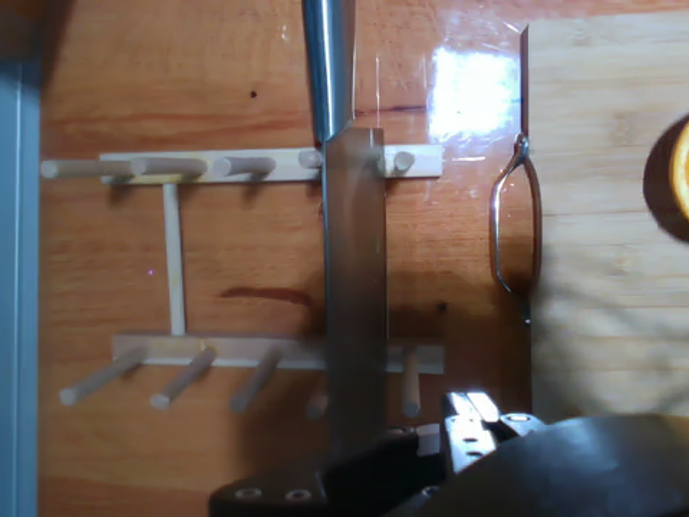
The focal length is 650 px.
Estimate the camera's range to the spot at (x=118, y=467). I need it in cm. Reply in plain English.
The depth of the spot at (x=118, y=467) is 44.7 centimetres.
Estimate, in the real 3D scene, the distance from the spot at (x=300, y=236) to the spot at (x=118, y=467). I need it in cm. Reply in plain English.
The spot at (x=118, y=467) lies at a distance from the spot at (x=300, y=236) of about 20.3 centimetres.
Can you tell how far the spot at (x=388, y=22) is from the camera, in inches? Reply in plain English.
Looking through the camera, the spot at (x=388, y=22) is about 15.6 inches away.
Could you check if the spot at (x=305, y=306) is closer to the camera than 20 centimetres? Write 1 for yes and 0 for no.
0
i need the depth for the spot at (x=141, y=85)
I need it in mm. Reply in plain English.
The camera is separated from the spot at (x=141, y=85) by 416 millimetres.
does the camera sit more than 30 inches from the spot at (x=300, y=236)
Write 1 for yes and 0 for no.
0
